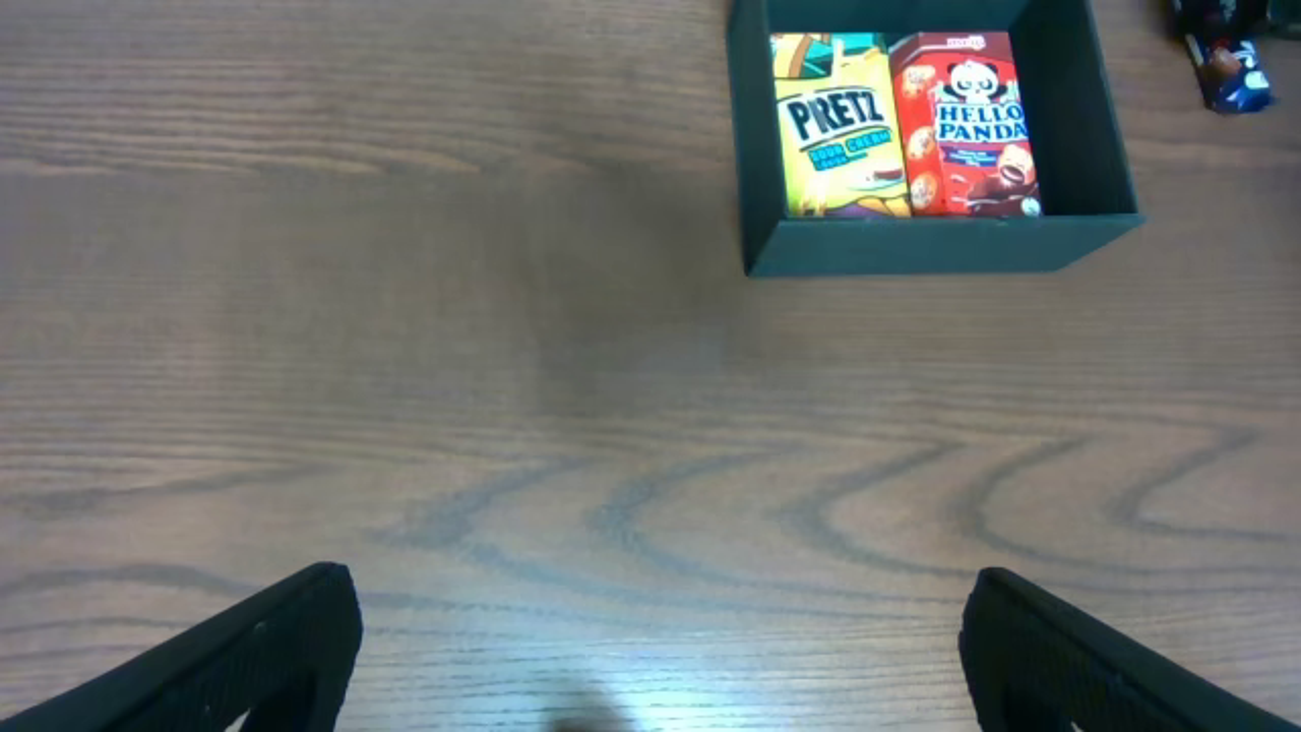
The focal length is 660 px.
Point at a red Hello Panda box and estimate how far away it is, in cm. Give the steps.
Pixel: (972, 175)
Edges: (900, 135), (1025, 117)
Span in pixels = √((1025 − 900)² + (135 − 117)²) = 126 px
Physical span ≈ 7.6 cm
Depth = focal length × physical span ÷ span in pixels = 660 × 7.6 ÷ 126 = 39.8 cm
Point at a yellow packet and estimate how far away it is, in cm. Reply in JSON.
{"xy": [842, 153], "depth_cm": 38.9}
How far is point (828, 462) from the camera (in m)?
0.382
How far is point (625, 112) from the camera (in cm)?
42.6
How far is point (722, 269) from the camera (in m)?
0.406
